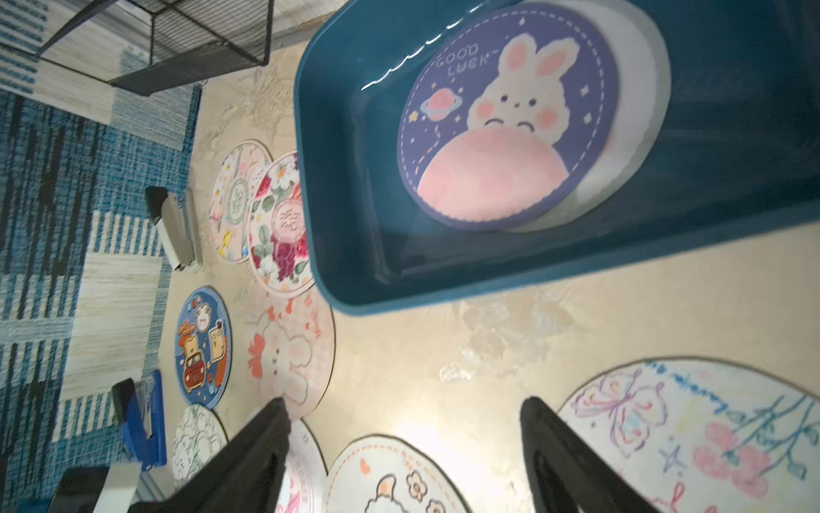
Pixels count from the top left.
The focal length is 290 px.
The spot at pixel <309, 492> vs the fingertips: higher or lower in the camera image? Lower.
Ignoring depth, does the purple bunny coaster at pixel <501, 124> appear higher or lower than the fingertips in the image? Higher.
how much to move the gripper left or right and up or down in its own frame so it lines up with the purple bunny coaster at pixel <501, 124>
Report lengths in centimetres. 7.6 cm to the right, 7.1 cm up.
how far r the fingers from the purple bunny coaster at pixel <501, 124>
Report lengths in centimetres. 21.8 cm.
